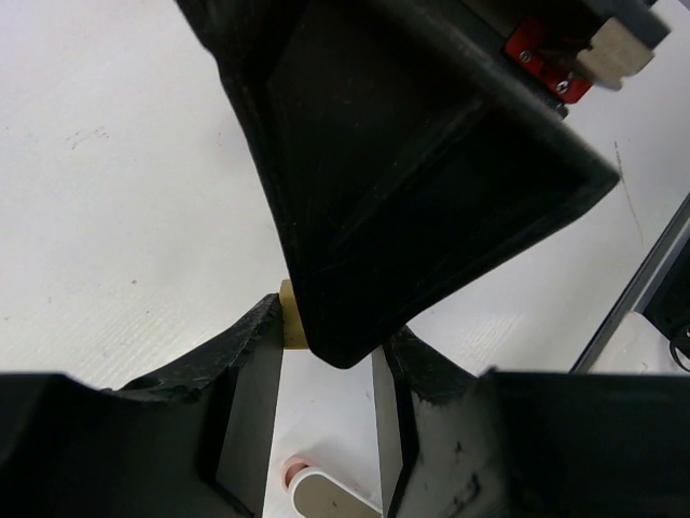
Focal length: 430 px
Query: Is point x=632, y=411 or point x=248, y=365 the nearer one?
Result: point x=632, y=411
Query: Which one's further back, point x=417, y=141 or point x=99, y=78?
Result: point x=99, y=78
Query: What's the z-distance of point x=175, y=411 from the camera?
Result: around 5 cm
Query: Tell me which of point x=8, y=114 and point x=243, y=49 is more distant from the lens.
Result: point x=8, y=114
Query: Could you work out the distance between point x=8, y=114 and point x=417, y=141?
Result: around 34 cm
